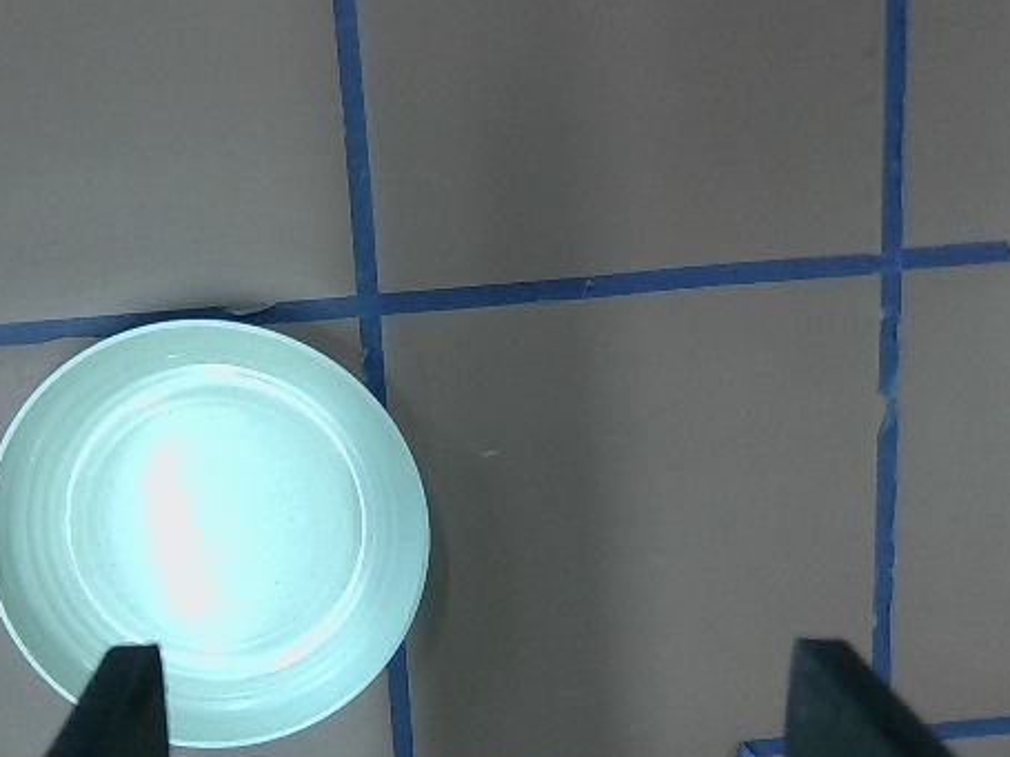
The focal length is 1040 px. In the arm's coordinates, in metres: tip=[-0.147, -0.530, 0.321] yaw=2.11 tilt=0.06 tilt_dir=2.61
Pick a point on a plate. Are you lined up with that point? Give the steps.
Plate: pixel (207, 498)
Going straight down, the gripper lands at: (402, 380)
Error right in the image ≈ -0.091 m
Error up in the image ≈ -0.053 m
Image right, in the arm's axes = (cos(yaw), sin(yaw)) = (cos(2.11), sin(2.11)) = (-0.513, 0.858)
Image up, in the arm's axes = (-sin(yaw), cos(yaw)) = (-0.858, -0.513)
Move = error right · image right + error up · image up = -0.091 · (-0.513, 0.858) + (-0.053) · (-0.858, -0.513) = (0.092, -0.051) m
Target = tip + move = (-0.147, -0.530) + (0.092, -0.051) = (-0.055, -0.581) m
Distance to move = √(0.092² + (-0.051)²) = 0.105 m
Lined up (within 0.02 m)? 0.105 ≥ 0.02, so no
